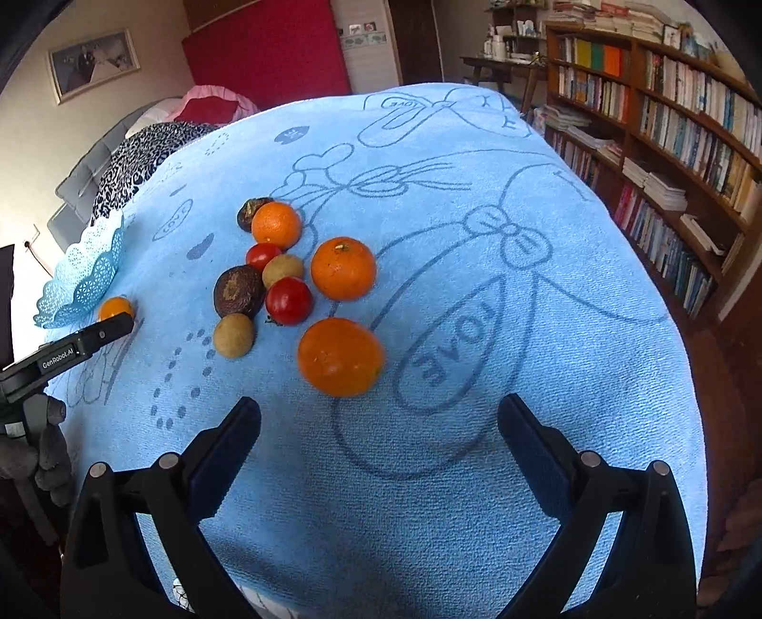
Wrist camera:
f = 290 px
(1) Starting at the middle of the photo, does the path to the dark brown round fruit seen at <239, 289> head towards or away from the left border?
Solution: towards
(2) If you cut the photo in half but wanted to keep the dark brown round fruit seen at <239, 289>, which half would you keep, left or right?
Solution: left
